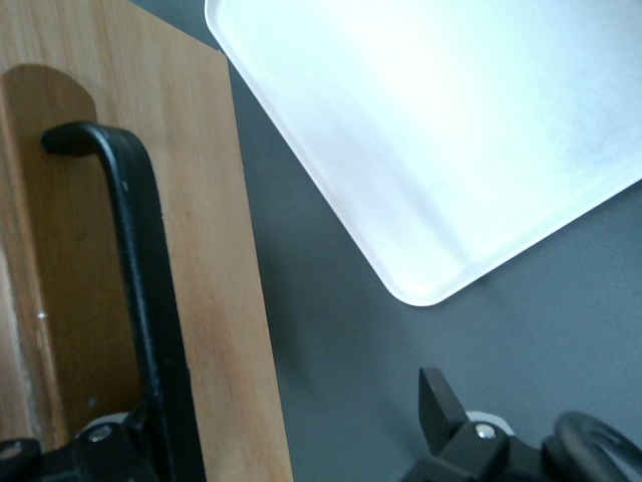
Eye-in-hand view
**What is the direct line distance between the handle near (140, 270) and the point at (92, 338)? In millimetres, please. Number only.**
41

